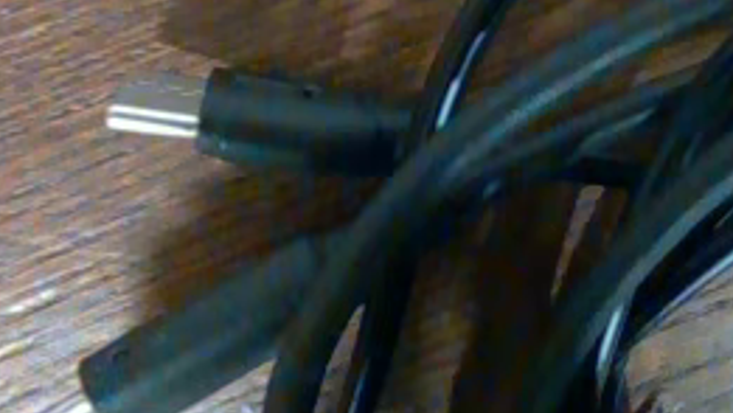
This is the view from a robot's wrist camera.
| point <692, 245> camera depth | 8.2 cm |
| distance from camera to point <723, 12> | 7.6 cm |
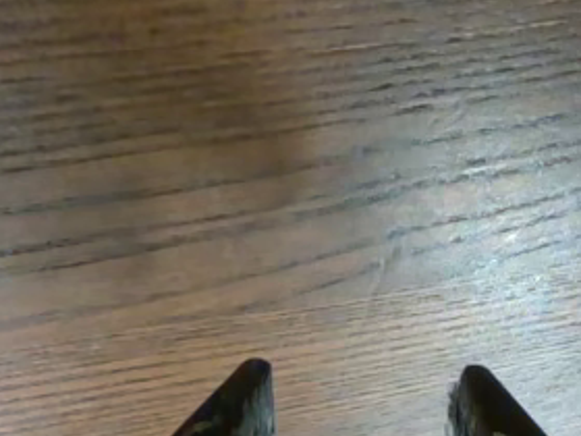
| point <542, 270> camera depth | 12.8 cm |
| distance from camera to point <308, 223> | 11.1 cm |
